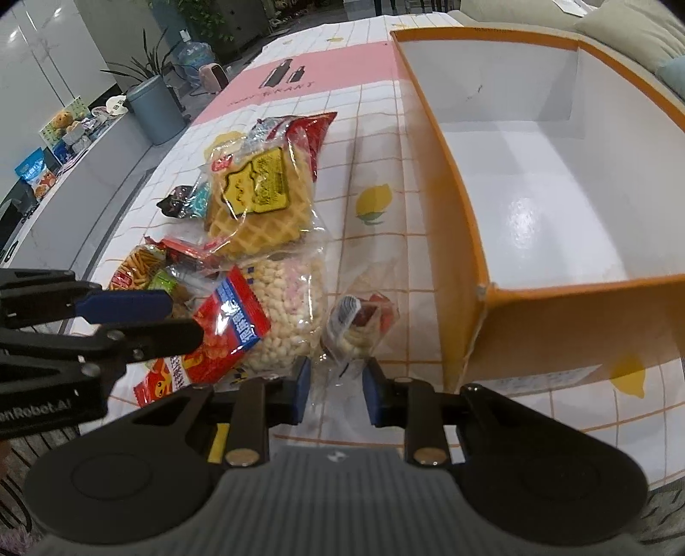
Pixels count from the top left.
**So how far away from us is the spot at column 265, row 24 in this picture (meters)?**
2.704 m

**So how far away from us is the spot at column 441, row 497 in this picture (meters)?**
0.044 m

**Depth estimate for the spot at column 501, row 54, please. (in meters)**
0.213 m

**Answer this for the image: the spot at column 178, row 82 closer to the camera than the spot at column 263, row 486?**
Nope

